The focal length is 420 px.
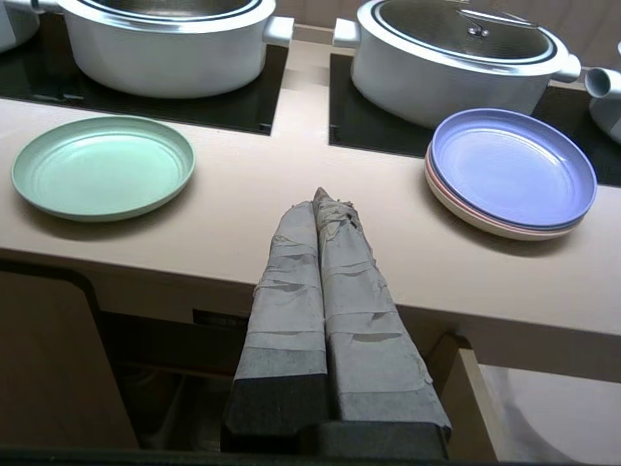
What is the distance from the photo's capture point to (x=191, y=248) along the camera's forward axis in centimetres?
41.7

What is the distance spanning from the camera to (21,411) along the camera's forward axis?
0.64 m

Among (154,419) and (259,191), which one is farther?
(154,419)

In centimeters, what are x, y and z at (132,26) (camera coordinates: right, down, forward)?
(-23.0, -26.6, 52.0)

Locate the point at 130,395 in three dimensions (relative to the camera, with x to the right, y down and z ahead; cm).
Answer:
(-27.5, 24.6, 61.3)

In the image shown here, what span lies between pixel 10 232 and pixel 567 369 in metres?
0.61

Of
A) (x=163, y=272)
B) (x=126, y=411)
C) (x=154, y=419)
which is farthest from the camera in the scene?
(x=154, y=419)

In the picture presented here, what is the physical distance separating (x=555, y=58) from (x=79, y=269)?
27.31 inches

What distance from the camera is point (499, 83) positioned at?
1.952 ft

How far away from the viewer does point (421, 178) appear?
0.57 meters

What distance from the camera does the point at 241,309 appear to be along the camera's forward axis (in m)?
0.43

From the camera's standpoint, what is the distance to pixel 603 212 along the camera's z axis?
1.912ft

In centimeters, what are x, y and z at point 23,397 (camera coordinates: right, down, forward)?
(-43.6, 24.9, 59.8)

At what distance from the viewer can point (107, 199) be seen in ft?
1.45

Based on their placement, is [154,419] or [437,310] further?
[154,419]

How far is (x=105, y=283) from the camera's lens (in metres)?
0.41

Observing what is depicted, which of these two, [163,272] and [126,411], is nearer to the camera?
[163,272]

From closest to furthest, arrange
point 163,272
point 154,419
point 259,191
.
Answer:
point 163,272, point 259,191, point 154,419

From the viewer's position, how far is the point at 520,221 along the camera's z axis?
1.561ft

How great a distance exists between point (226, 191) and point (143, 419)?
0.51m

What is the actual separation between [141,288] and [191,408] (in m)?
0.62

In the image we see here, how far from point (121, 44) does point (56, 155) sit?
0.18 meters

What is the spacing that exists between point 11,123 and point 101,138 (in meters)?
0.12
